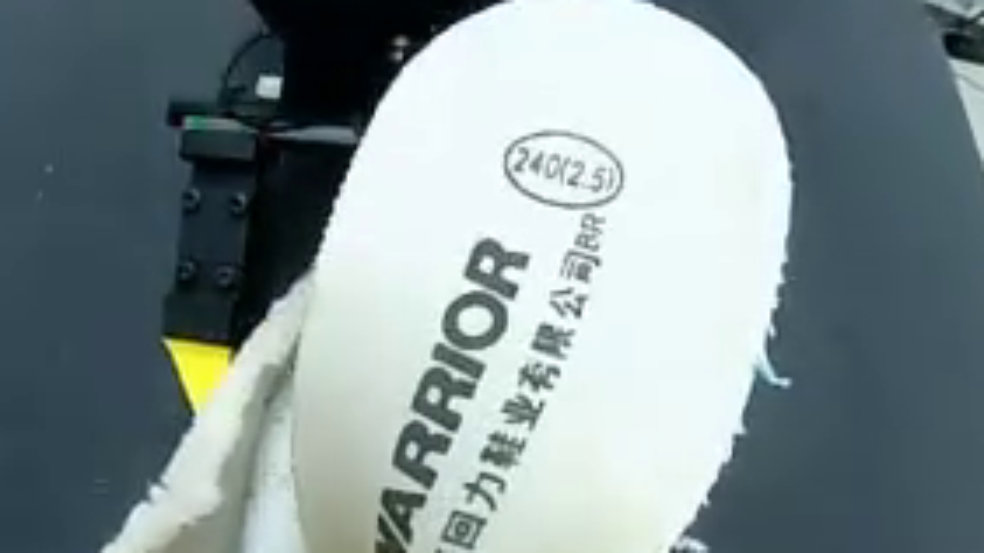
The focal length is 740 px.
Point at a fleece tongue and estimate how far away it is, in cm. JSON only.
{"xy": [558, 225], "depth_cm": 9.5}
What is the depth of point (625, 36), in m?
0.094
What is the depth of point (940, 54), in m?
0.309
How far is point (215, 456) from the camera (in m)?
0.171
